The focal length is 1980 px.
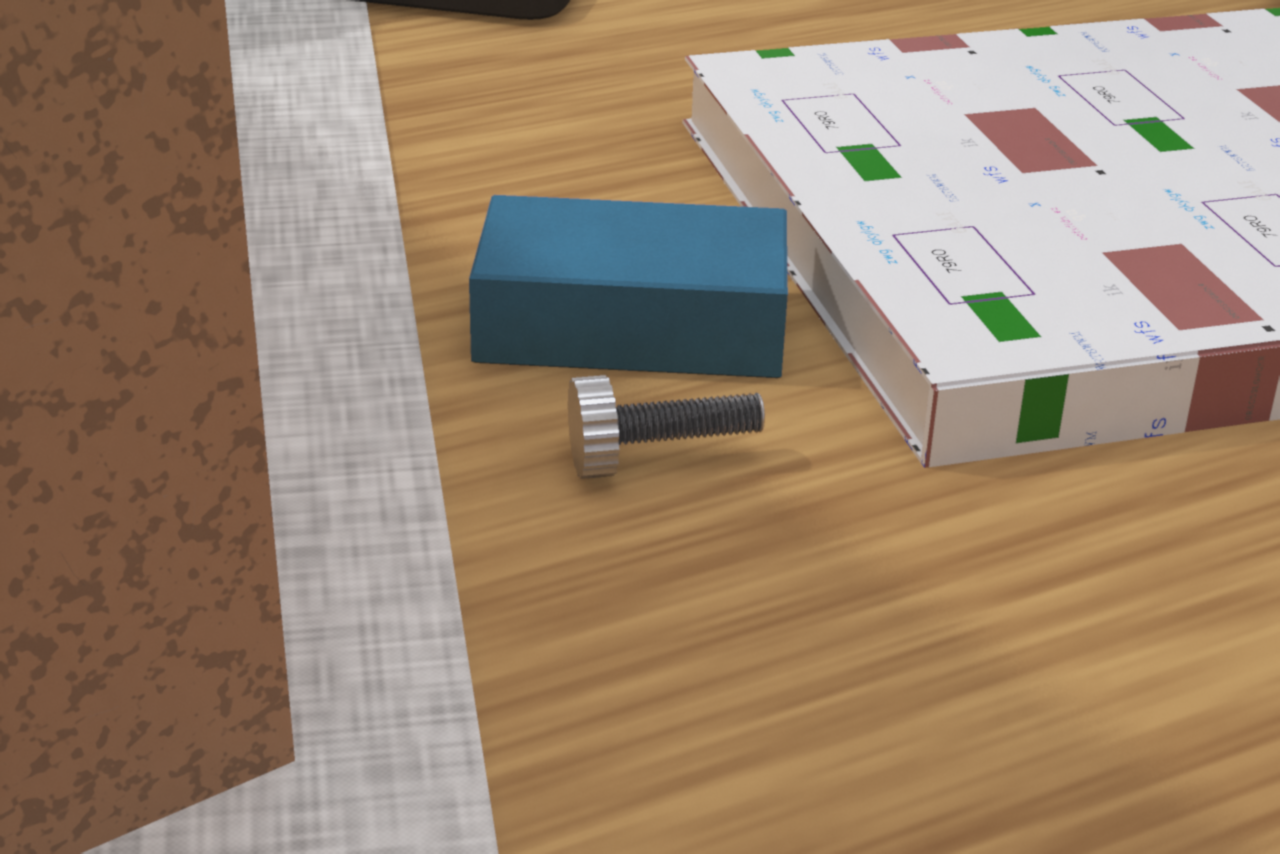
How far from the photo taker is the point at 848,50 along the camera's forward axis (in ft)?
1.69

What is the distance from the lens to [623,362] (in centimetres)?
41.0

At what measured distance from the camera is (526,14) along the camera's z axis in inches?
22.44

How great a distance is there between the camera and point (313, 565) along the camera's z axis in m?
0.35

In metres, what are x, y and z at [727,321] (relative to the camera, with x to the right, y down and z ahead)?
(0.018, -0.021, 0.403)

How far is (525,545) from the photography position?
1.178 feet

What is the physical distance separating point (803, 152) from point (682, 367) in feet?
0.26

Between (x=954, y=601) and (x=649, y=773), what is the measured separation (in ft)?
0.23

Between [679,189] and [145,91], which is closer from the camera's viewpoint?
[145,91]

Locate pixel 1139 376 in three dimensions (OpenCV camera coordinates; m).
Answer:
(0.097, -0.010, 0.386)

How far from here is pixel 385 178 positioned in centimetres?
48.2

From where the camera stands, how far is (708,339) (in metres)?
0.41

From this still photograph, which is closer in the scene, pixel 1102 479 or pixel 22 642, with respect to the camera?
pixel 22 642

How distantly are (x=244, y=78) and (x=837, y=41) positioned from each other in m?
0.17

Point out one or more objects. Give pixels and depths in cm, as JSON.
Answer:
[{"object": "bolt", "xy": [646, 422], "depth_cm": 37.3}]

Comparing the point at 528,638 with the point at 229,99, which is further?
the point at 528,638

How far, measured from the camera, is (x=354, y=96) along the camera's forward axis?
523mm

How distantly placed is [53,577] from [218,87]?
0.07 metres
